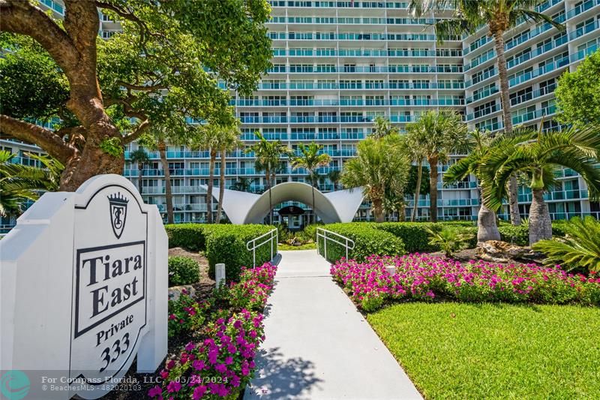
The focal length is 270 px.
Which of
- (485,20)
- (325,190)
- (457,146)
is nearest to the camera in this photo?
(485,20)

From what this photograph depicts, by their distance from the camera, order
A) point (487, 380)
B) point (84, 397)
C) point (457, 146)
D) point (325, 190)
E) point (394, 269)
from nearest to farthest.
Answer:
point (84, 397) < point (487, 380) < point (394, 269) < point (457, 146) < point (325, 190)

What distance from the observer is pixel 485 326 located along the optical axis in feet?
15.3

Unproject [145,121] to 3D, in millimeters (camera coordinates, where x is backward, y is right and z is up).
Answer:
(-6867, -3910, 1979)

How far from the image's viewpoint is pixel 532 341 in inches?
162

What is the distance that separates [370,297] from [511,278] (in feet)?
11.4

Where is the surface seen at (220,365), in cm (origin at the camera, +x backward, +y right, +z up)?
(-270, -80, -165)

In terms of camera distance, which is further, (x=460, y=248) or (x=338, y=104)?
(x=338, y=104)

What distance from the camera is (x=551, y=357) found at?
3.70 meters

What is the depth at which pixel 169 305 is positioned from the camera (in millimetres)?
4555

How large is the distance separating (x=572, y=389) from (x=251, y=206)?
19.5 m

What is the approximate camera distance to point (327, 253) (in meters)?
11.9

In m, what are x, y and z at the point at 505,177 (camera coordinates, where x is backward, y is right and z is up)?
(-8.79, 6.66, 0.73)

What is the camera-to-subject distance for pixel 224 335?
3.39m

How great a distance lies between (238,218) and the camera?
69.6ft

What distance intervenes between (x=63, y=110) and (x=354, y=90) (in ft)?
116

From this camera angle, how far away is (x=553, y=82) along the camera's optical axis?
29359 mm

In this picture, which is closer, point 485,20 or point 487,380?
point 487,380

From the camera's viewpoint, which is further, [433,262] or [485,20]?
[485,20]

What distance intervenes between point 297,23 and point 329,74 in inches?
328

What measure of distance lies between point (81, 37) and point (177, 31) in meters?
2.69

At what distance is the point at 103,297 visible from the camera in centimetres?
234

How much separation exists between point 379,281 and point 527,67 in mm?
40077
